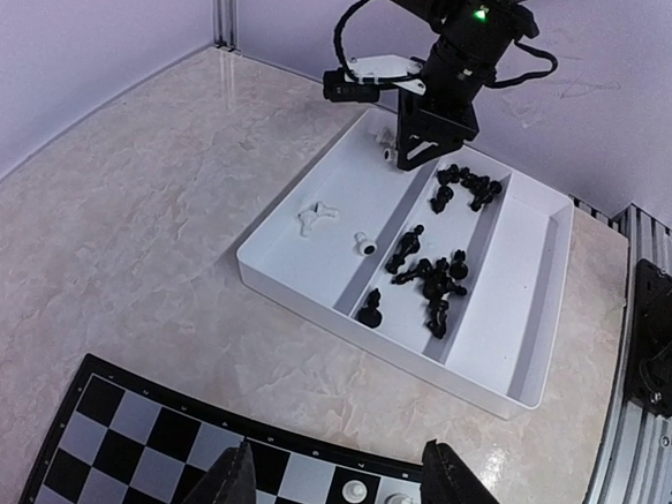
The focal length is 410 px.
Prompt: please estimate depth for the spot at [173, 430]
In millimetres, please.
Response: 246 millimetres

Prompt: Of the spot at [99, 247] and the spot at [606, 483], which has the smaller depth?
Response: The spot at [606, 483]

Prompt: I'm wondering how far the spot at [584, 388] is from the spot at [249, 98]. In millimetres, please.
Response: 521 millimetres

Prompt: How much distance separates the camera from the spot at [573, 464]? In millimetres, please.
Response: 268 millimetres

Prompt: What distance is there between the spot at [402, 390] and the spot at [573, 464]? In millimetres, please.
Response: 166 millimetres

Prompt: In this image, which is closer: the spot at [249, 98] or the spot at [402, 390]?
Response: The spot at [402, 390]

